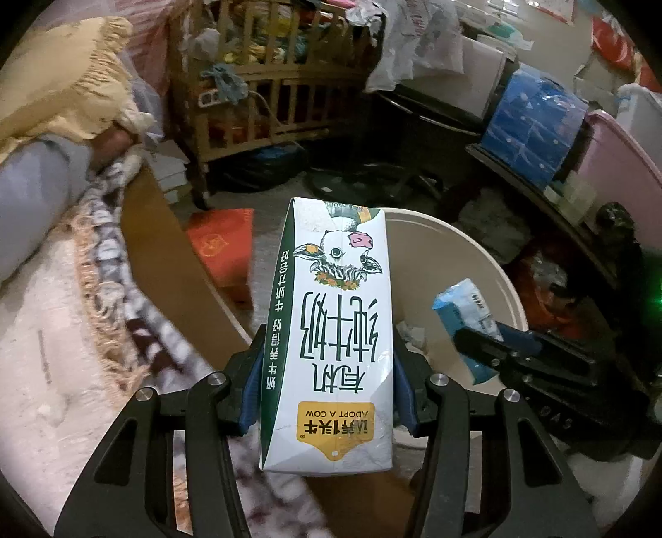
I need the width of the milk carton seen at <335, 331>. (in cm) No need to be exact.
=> 5 centimetres
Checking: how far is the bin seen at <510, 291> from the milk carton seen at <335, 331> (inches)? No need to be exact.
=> 11 inches
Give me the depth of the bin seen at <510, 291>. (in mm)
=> 253 millimetres
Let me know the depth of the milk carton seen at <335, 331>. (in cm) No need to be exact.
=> 9 centimetres
